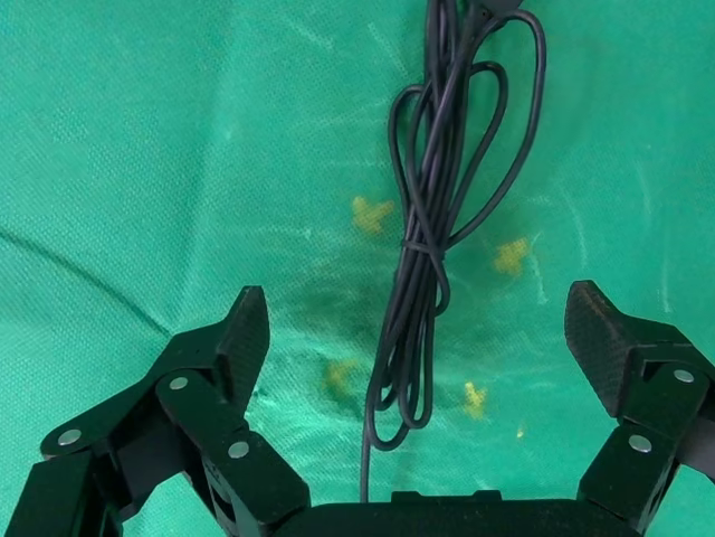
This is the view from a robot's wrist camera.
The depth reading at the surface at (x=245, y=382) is 12.6 cm.
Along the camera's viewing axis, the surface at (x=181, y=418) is 9.1 cm out.
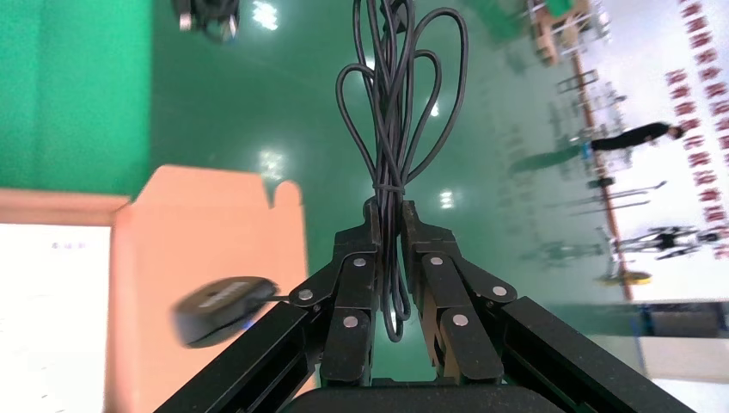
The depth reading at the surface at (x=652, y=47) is 339.9 cm.
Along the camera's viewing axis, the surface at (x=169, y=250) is 40.4 cm out.
